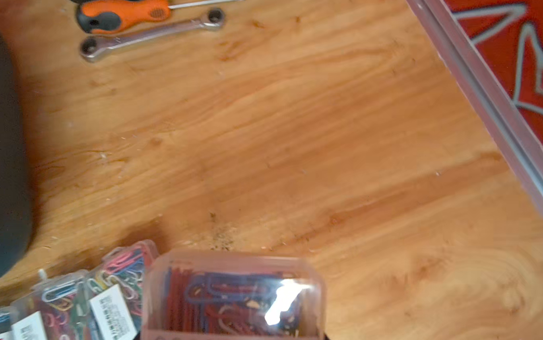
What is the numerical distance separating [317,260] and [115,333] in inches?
5.97

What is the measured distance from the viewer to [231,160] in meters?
0.225

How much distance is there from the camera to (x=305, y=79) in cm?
25.3

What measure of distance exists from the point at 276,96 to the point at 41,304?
0.235m

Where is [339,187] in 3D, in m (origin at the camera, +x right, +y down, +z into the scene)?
(0.053, 0.014, 0.228)

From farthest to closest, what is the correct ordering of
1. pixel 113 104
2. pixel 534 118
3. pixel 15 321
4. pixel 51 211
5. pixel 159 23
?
pixel 534 118, pixel 159 23, pixel 113 104, pixel 51 211, pixel 15 321

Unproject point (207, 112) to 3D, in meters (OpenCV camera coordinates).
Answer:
(-0.058, -0.048, 0.234)

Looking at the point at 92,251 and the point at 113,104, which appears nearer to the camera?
the point at 92,251

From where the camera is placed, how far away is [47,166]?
0.674 feet

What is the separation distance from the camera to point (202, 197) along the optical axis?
0.701ft

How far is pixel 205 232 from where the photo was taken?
0.206 m

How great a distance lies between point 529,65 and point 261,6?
266 millimetres

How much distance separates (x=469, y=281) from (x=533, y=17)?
0.236 m

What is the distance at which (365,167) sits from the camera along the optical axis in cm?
23.6

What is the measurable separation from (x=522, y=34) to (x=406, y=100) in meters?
0.145

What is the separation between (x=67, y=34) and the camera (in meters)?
0.241

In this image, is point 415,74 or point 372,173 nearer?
point 372,173

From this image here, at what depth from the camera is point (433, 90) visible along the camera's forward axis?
0.262m

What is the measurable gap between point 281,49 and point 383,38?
0.094m

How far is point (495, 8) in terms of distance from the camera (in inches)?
12.43

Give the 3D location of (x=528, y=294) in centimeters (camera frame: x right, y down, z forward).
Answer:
(18.4, 8.6, 22.1)

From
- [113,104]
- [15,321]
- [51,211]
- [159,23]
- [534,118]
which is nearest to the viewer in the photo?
[15,321]

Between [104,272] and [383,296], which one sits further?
[383,296]
